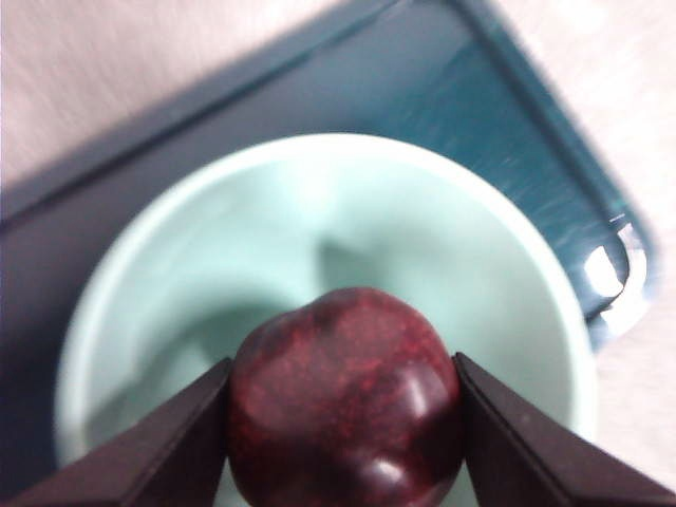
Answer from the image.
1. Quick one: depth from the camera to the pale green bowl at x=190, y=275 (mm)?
Looks like 138 mm.
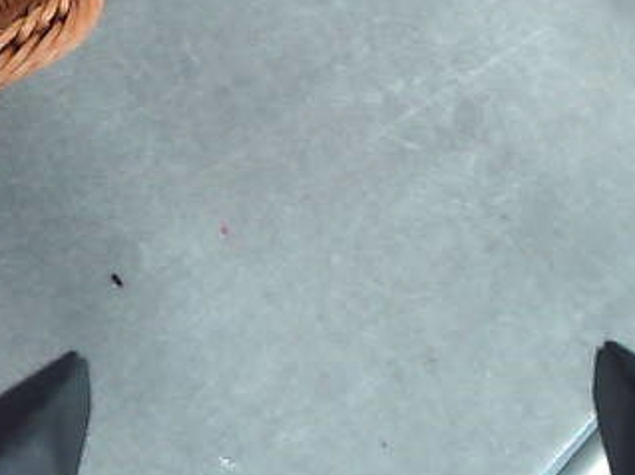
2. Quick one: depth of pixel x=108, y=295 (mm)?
Looks like 315 mm.
